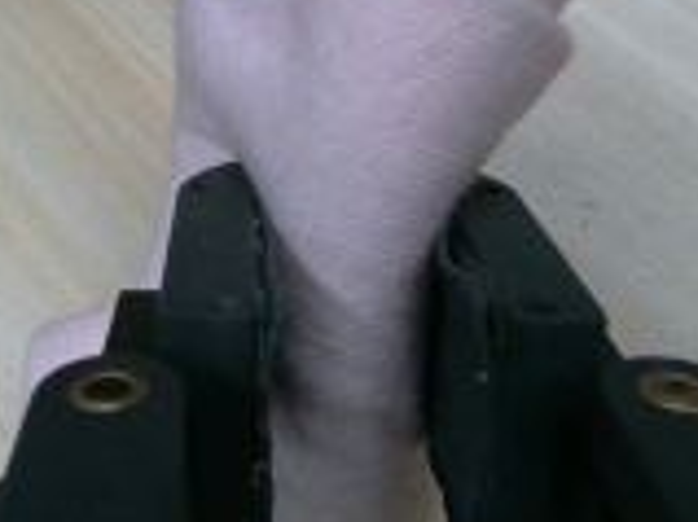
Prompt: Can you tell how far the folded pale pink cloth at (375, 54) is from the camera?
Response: about 8.5 centimetres

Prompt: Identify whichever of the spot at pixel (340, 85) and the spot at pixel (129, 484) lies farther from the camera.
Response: the spot at pixel (340, 85)

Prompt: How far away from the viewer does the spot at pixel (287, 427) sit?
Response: about 9.5 centimetres

